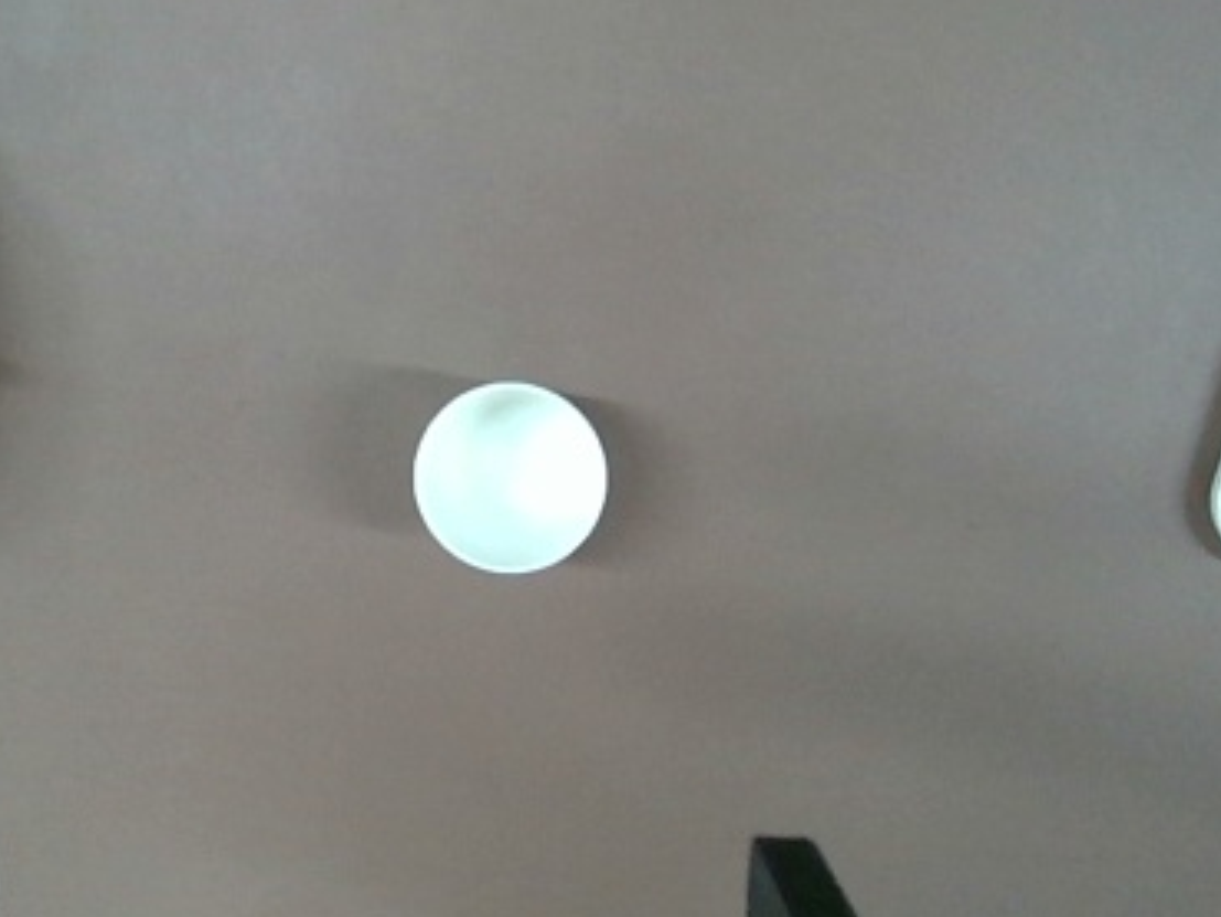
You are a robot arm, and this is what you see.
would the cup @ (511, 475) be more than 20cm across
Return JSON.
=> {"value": false}
